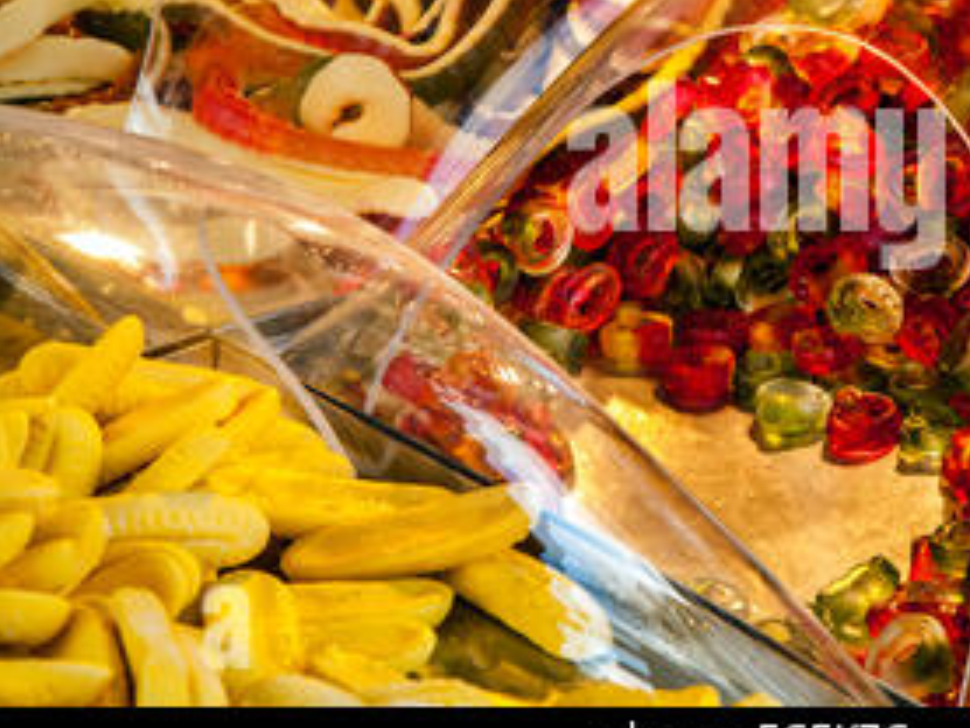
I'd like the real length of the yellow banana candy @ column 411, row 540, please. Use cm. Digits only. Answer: 6.5
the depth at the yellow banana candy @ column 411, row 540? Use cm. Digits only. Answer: 66.9
